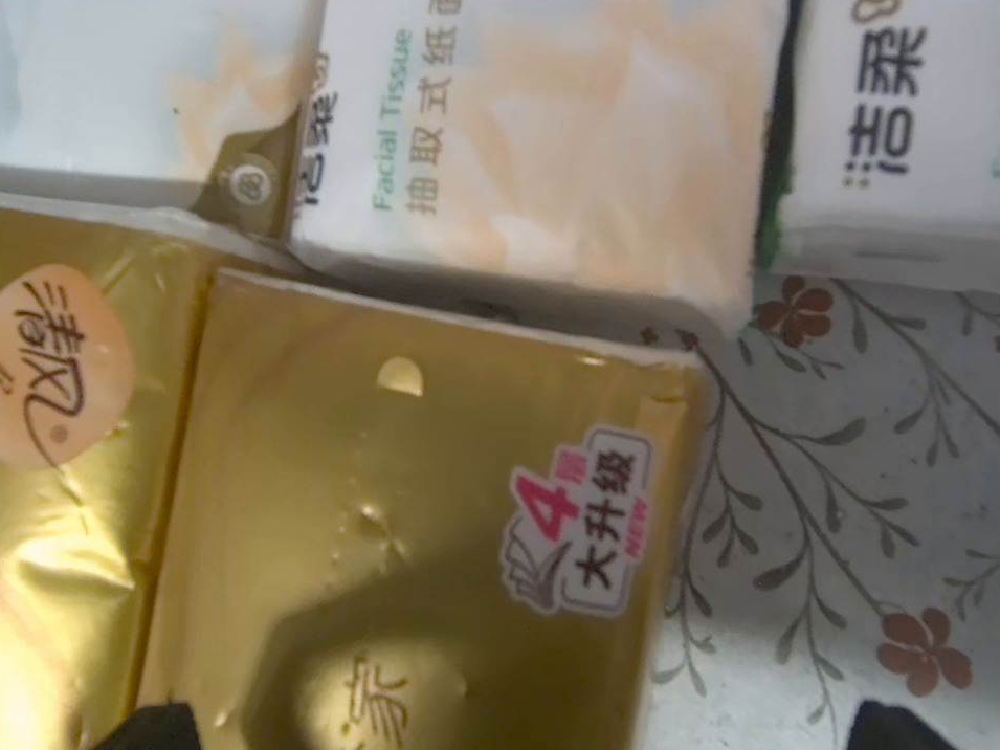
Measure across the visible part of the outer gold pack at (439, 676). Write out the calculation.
True size ≈ 8.1 cm
Edge pixels: (154, 624), (638, 713)
Apparent size = √((638 − 154)² + (713 − 624)²) = 492 px
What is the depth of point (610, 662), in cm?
9.9
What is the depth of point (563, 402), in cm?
10.1
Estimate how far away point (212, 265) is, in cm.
12.5
